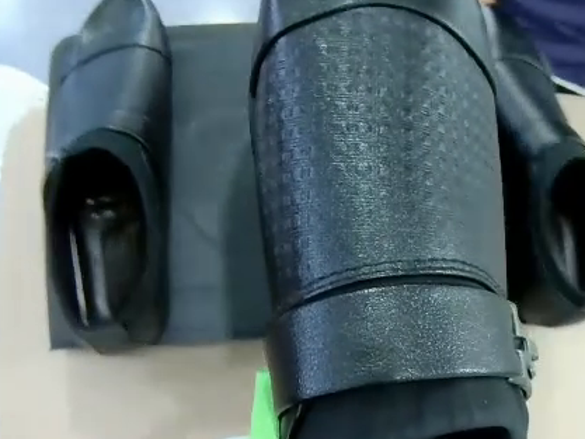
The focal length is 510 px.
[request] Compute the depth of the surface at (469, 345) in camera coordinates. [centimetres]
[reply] Roughly 10.0 cm from the viewpoint.
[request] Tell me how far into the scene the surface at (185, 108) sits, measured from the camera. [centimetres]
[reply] Its depth is about 38.5 cm.
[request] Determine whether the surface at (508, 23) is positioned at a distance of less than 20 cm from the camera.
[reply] No.
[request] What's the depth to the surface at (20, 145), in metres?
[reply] The surface at (20, 145) sits about 0.470 m away.
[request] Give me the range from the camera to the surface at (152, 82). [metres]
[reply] Maybe 0.336 m.
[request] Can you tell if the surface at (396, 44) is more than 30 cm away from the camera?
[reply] No.
